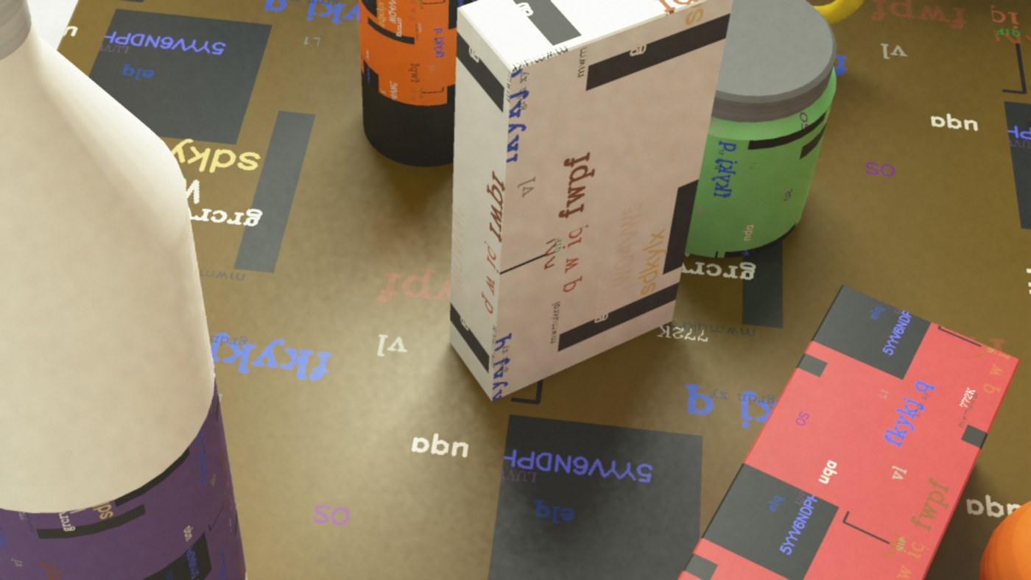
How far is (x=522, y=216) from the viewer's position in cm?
59.6

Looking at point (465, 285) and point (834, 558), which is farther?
point (465, 285)

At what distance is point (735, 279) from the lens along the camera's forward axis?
72.8cm

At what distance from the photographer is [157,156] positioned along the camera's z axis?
42.4 centimetres

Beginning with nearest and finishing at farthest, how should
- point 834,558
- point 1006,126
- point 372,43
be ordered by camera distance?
point 834,558
point 372,43
point 1006,126

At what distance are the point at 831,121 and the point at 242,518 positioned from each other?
355mm

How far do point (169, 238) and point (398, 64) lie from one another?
0.316 metres

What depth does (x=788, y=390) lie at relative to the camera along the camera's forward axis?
23.74 inches

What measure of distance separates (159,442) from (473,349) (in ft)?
0.768

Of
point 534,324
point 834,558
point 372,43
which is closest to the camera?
point 834,558

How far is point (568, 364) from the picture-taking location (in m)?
0.689

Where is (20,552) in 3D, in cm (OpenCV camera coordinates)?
(-14.5, 7.7, 47.2)

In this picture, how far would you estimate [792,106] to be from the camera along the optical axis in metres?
0.668

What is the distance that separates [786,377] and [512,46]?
0.225 metres

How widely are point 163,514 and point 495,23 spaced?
0.198 meters

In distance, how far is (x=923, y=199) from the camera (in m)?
0.766

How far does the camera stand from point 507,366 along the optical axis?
664 millimetres

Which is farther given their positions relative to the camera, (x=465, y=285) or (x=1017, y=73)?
(x=1017, y=73)

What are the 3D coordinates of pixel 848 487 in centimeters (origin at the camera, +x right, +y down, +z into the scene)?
(11.9, 7.1, 57.6)

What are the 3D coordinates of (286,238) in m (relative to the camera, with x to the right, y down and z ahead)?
(-0.104, -0.024, 0.732)

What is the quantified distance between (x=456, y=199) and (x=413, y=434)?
105 millimetres

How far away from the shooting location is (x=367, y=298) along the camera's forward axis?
2.334ft

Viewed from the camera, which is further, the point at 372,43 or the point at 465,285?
the point at 372,43
